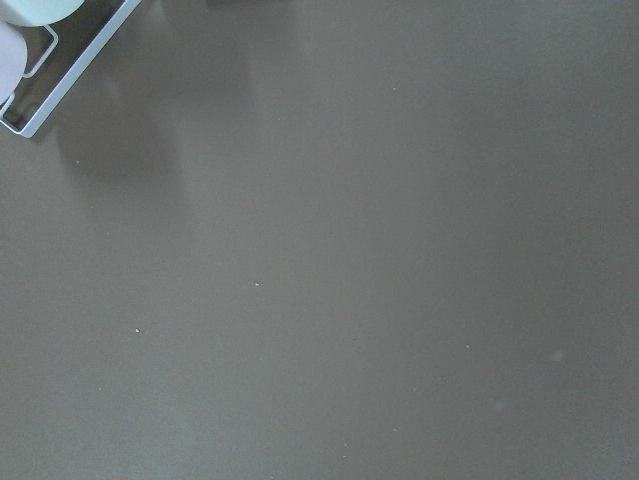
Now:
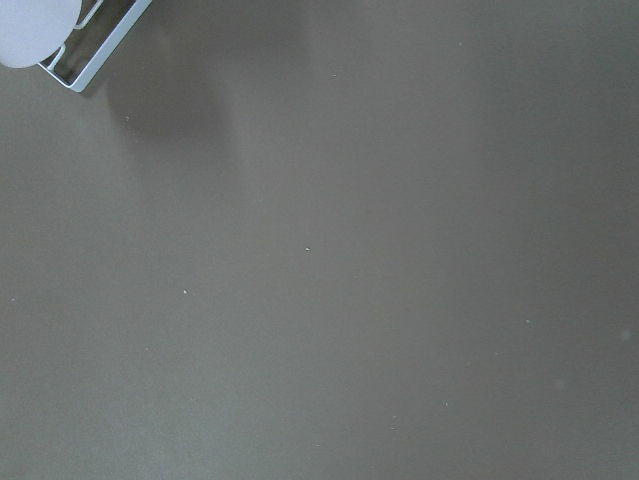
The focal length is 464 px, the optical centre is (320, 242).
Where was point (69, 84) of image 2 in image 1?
[19, 130]
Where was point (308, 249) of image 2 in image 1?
[257, 284]
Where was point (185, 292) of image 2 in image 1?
[137, 331]
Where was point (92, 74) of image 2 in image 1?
[42, 120]
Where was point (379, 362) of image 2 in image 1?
[330, 392]
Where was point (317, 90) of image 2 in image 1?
[262, 133]
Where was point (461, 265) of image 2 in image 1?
[404, 295]
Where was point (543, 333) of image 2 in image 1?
[483, 357]
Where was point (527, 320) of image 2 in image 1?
[468, 345]
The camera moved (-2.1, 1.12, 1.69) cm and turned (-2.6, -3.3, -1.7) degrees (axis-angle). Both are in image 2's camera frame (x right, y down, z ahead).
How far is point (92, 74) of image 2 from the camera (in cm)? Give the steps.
In image 1: (42, 120)
Lens distortion: small
With the camera's turn undone = (42, 120) rotated by (2.6, 3.3, 1.7) degrees = (78, 94)
Parallax in y = 94 − 74 = 20 px
Pixels from centre = 94 − 242 = -148 px
Depth = (focal length × move down − pixels from centre × move ahead) / parallax = (464 × 1.12 − (-148) × 1.69) / 20 = (519.68 − (-250.12)) / 20 = 769.8 / 20 = 38.5 cm
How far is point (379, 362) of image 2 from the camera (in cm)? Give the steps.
In image 1: (330, 392)
Lens distortion: small
With the camera's turn undone = (330, 392) rotated by (2.6, 3.3, 1.7) degrees = (352, 370)
Parallax in x = 352 − 379 = -27 px
Pixels from centre = 352 − 320 = 32 px
Depth = (focal length × move right − pixels from centre × move ahead) / parallax = (464 × (-2.1) − 32 × 1.69) / (-27) = (-974.4 − 54.08) / (-27) = -1028.48 / (-27) = 38.1 cm
